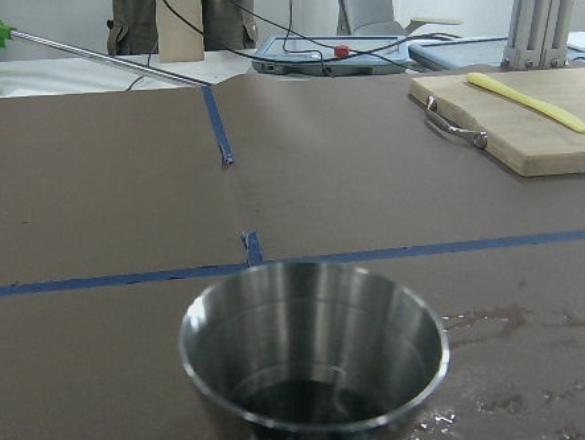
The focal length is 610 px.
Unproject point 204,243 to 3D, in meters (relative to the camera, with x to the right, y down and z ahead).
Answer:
(-0.055, 0.015, 0.379)

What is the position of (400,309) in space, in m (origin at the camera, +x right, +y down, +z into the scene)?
(0.032, 0.026, 0.185)

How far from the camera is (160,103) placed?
25.25 inches

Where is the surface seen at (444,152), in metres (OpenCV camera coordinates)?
(0.125, -0.056, 0.515)

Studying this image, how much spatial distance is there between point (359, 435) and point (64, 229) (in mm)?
300

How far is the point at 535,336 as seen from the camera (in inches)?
11.91

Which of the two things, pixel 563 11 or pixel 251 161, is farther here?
pixel 563 11

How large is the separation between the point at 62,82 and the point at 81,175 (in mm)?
736

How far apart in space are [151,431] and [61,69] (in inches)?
44.40

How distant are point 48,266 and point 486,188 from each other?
11.94 inches

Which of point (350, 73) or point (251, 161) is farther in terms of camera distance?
point (350, 73)

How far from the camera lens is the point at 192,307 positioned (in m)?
0.176

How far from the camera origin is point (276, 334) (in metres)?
0.195

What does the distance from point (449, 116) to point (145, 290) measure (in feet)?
1.185

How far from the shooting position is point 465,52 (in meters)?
1.179

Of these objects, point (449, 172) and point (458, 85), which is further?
point (458, 85)

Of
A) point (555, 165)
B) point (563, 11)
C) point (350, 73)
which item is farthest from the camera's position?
point (350, 73)

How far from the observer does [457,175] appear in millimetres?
473

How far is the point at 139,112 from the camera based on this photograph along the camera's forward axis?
24.13 inches

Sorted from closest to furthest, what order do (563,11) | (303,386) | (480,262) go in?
(303,386) < (480,262) < (563,11)

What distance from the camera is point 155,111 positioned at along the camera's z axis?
0.618 meters

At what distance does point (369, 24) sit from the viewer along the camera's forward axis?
2242 mm

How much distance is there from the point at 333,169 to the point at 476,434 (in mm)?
270
